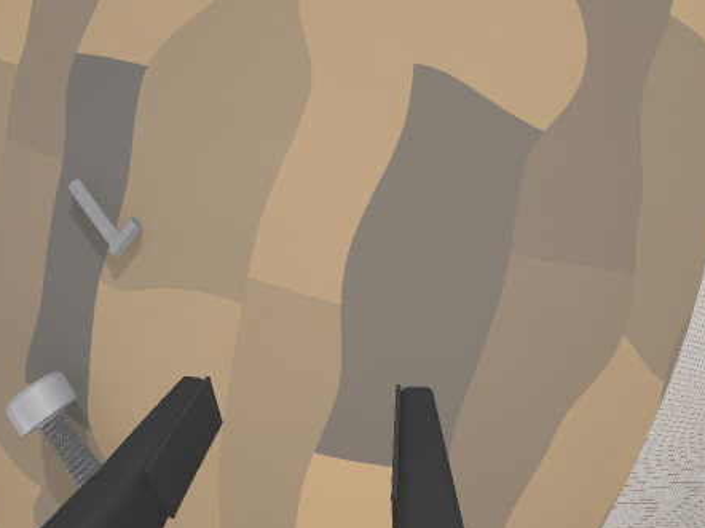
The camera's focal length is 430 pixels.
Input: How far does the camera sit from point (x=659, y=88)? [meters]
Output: 0.125
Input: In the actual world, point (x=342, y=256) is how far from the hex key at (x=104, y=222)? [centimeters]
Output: 8.6
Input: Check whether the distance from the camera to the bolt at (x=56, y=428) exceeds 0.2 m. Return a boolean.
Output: false
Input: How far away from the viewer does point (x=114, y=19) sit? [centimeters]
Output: 13.3
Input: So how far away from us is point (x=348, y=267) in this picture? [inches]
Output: 5.4
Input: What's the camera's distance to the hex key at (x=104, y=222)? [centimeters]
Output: 13.6
